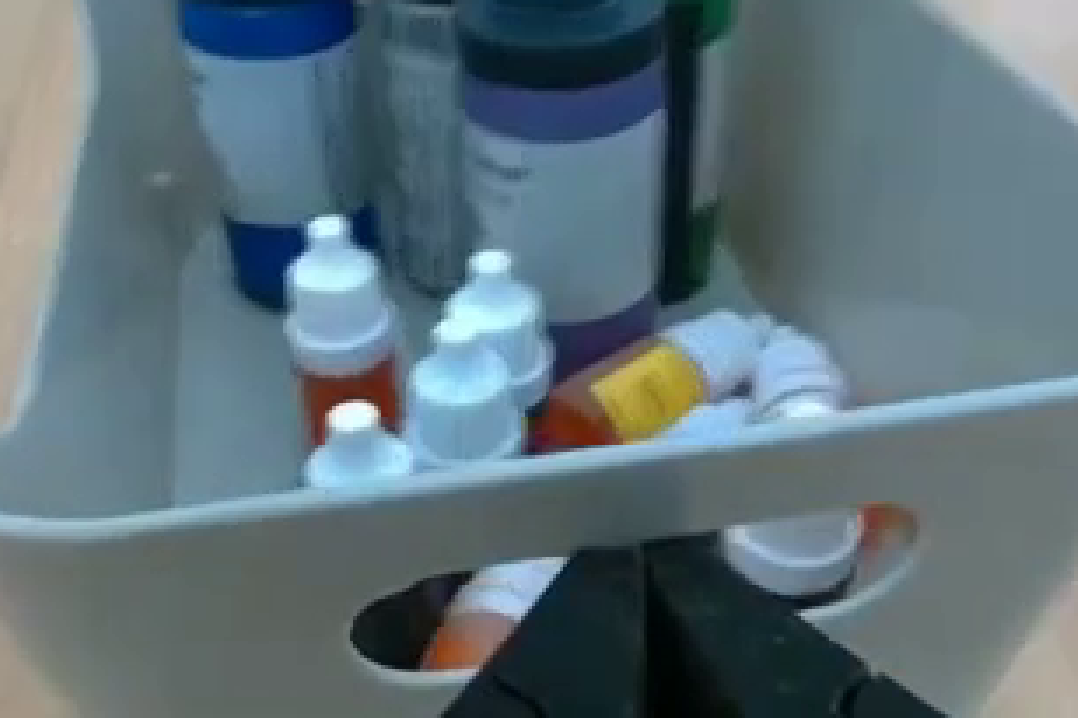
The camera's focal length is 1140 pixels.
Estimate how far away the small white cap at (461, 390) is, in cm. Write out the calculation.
Physical size ≈ 1.4 cm
Edge pixels: (408, 400), (508, 383)
Apparent size = √((508 − 408)² + (400 − 383)²) = 101 px
Distance = focal length × physical size / apparent size = 1140 × 1.4 / 101 = 15.8 cm
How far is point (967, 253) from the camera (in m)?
0.166
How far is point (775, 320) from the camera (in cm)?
23.7
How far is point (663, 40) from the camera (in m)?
0.186
